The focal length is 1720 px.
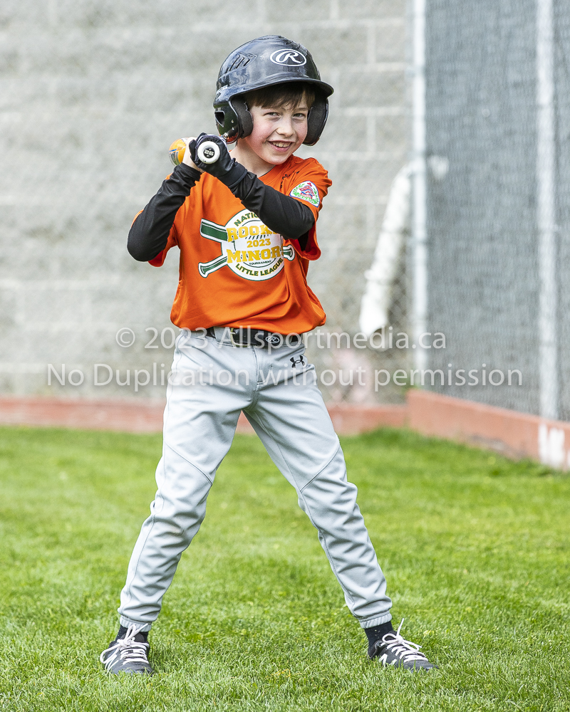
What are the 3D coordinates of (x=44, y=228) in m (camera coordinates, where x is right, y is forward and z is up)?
(-1.99, 14.18, 1.05)

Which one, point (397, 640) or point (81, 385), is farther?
point (81, 385)

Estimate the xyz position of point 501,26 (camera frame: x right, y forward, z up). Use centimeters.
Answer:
(143, 1132, 217)

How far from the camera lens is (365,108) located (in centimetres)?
1331

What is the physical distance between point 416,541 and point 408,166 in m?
6.15

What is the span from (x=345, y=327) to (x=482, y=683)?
9095 millimetres

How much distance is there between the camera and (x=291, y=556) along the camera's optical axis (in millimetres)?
7098

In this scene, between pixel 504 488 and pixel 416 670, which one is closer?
pixel 416 670

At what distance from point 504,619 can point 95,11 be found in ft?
30.9

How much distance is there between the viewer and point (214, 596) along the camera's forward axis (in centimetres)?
613

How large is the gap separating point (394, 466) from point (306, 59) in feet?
21.4

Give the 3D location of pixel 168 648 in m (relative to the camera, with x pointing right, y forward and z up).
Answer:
(-0.34, 5.08, -0.87)

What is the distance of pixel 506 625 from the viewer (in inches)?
213

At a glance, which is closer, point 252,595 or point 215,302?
point 215,302

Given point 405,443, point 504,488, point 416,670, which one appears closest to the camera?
point 416,670

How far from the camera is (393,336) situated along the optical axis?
43.9ft

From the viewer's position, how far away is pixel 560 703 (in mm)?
4164

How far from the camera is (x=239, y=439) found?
515 inches

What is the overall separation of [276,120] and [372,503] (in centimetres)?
455

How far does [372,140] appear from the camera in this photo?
43.8ft

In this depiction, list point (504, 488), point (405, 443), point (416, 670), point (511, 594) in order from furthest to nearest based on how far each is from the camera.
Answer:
point (405, 443) → point (504, 488) → point (511, 594) → point (416, 670)

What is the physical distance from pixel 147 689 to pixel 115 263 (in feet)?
32.4

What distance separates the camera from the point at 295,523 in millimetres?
8367
